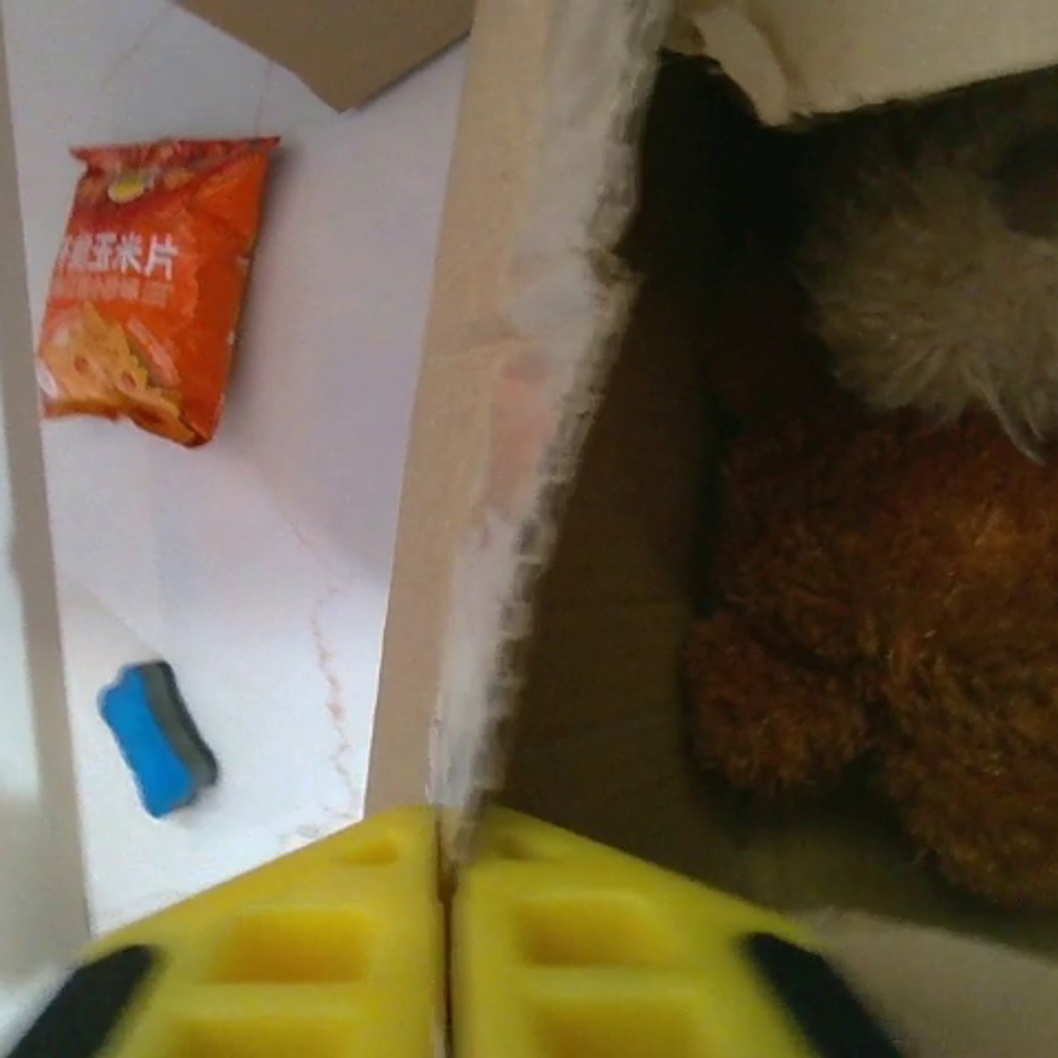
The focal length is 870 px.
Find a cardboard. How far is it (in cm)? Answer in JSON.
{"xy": [349, 45], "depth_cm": 30.6}
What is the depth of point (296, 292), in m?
0.371
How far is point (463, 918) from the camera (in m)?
0.068
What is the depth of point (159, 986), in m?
0.059
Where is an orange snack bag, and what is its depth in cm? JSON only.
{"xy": [162, 230], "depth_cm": 35.8}
